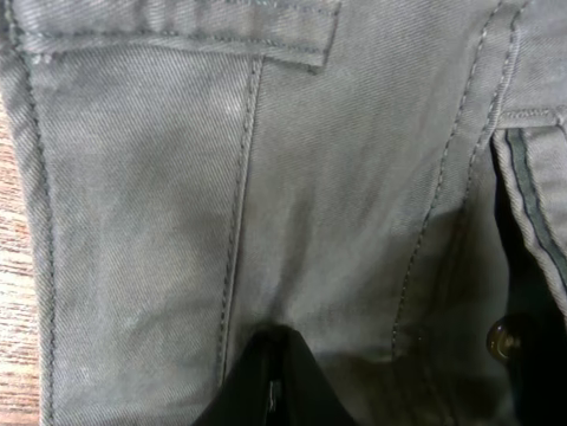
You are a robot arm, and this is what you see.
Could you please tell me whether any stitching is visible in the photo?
Yes, it is.
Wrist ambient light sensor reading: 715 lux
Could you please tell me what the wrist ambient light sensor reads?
The wrist ambient light sensor reads 715 lux.
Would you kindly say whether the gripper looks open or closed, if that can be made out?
It appears closed.
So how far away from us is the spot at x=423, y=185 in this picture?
10.1cm
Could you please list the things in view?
In view are a grey garment with seams and a round metallic button, a wood-grained surface, and the dark tip of what looks like the gripper.
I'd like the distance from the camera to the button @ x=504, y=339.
11.9cm
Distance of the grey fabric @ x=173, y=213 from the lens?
8.6cm
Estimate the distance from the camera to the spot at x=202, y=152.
8.4cm
